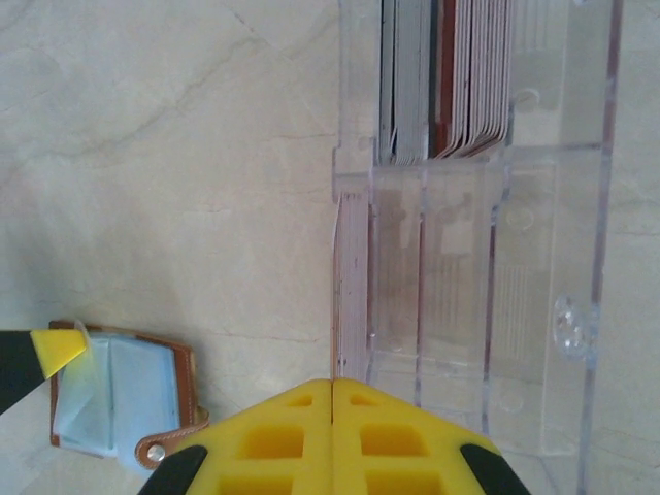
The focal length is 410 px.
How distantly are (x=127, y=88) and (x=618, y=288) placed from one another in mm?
312

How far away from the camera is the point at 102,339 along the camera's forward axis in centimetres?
29.2

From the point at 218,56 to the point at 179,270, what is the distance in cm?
14.0

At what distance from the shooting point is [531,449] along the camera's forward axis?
0.20m

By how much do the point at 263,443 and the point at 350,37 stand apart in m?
0.20

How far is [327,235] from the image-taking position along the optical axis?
9.04 inches

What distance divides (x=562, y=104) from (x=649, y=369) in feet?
0.40

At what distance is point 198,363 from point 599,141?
261mm

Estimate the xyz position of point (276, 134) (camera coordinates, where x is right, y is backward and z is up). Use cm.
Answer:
(-2.8, -23.6, 6.7)

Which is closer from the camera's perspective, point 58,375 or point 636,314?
point 636,314

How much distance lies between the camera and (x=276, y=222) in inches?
9.51

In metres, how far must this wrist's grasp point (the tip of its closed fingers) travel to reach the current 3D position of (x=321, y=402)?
0.02

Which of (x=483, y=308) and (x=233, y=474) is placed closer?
(x=233, y=474)

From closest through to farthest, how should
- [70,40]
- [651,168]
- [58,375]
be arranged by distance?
[651,168] → [70,40] → [58,375]

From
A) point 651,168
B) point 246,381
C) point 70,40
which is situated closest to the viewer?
point 651,168

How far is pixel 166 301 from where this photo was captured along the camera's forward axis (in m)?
0.28

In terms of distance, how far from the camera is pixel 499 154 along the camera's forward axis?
0.617ft

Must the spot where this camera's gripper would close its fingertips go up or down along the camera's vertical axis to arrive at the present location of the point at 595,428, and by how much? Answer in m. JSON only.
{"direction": "down", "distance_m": 0.048}

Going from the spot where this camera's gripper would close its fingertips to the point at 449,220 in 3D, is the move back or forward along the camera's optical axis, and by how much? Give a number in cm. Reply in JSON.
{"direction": "forward", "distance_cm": 10.6}

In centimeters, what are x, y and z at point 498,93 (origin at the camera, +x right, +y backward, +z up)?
(7.7, -17.9, 6.9)

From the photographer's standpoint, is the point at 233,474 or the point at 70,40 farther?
the point at 70,40

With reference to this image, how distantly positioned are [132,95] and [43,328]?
21.3cm

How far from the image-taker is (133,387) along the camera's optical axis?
280 mm

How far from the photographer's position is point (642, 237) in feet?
0.56

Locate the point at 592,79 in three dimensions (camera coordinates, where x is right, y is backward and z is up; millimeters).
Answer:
(115, -173, 73)

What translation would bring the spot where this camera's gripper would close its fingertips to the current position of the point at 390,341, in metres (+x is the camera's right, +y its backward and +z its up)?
(0.033, -0.123, -0.014)

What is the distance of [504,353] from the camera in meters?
0.20
